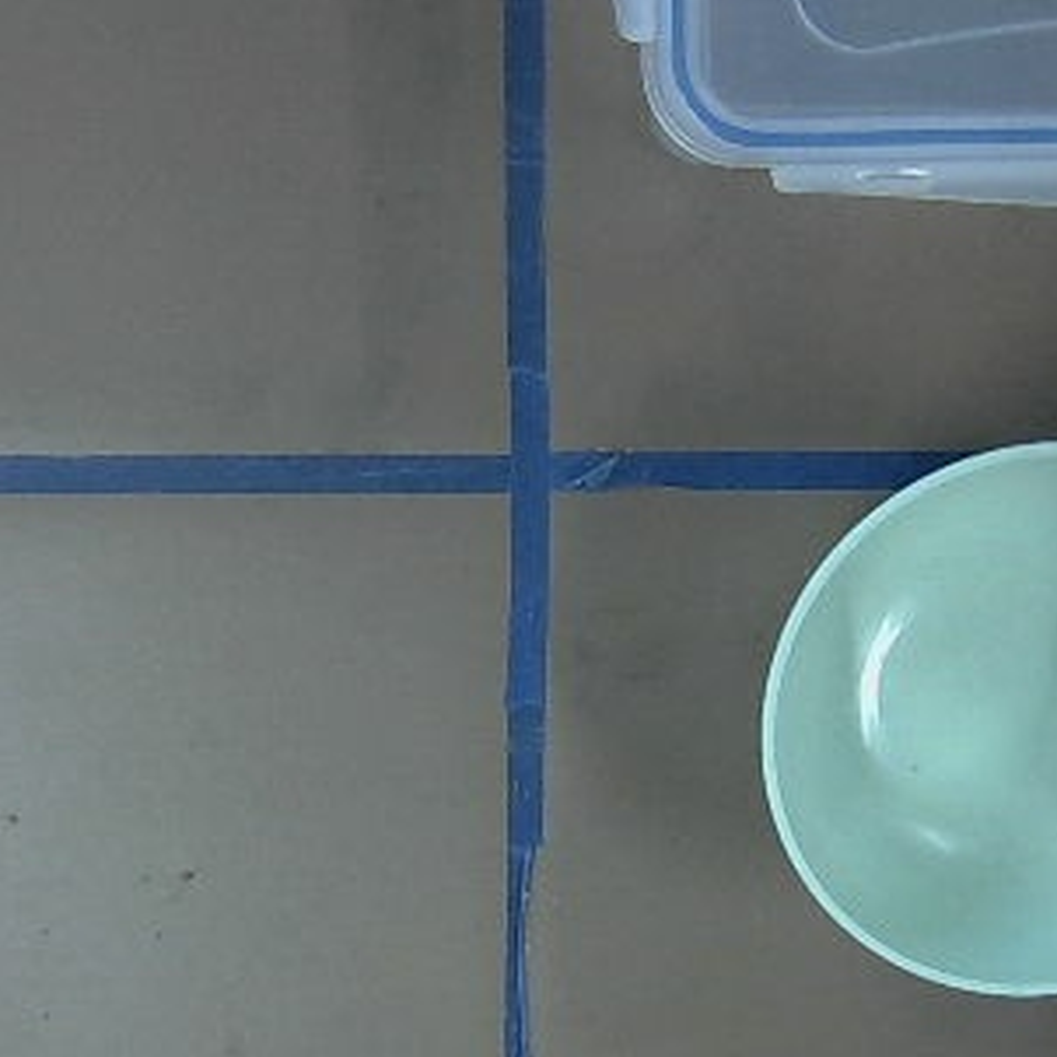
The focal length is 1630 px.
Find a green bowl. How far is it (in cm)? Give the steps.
Pixel: (1041, 726)
Endpoints: (1043, 446), (1043, 992)
Size in pixels = 992 - 446 = 546 px
True size ≈ 13.4 cm
Distance from the camera = focal length · true size / size in pixels = 1630 · 13.4 / 546 = 40.0 cm
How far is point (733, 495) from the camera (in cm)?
43.2
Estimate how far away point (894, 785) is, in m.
0.444
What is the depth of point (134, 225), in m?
0.413
